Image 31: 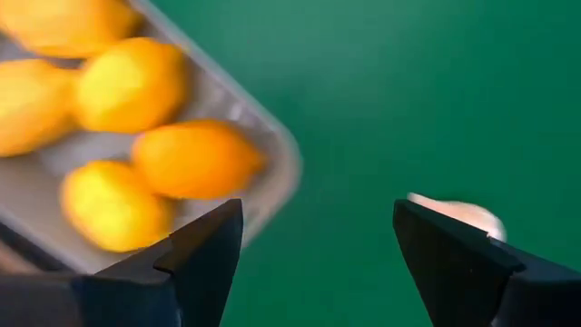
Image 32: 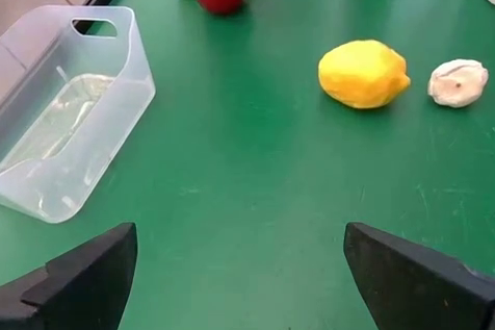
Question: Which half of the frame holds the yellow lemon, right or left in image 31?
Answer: Left

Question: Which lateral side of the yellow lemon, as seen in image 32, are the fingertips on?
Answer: Left

